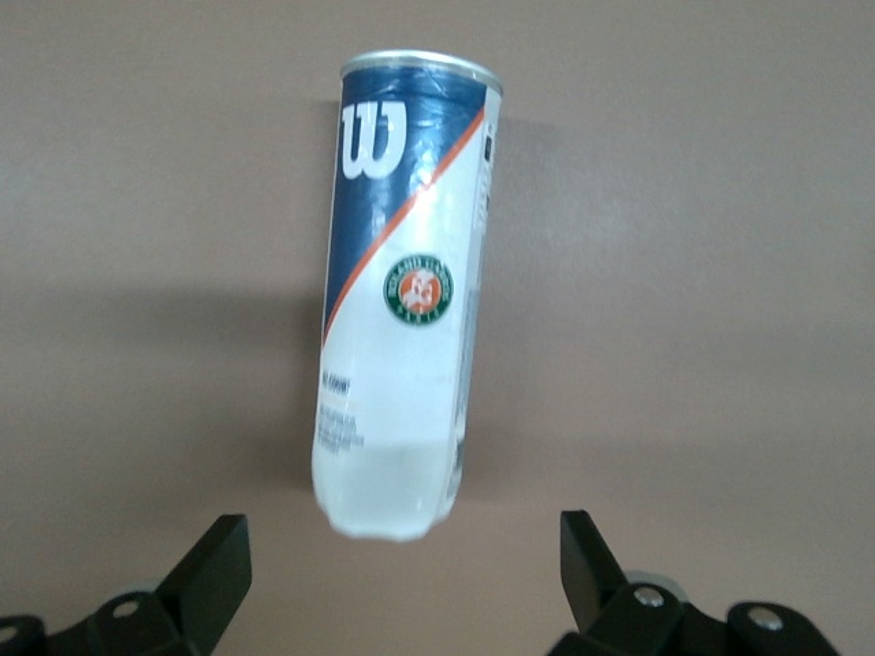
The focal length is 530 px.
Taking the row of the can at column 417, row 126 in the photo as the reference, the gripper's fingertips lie below it.
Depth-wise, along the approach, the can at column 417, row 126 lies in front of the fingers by 5.3 centimeters.
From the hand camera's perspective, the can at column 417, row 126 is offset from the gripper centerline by 13.2 centimeters up.
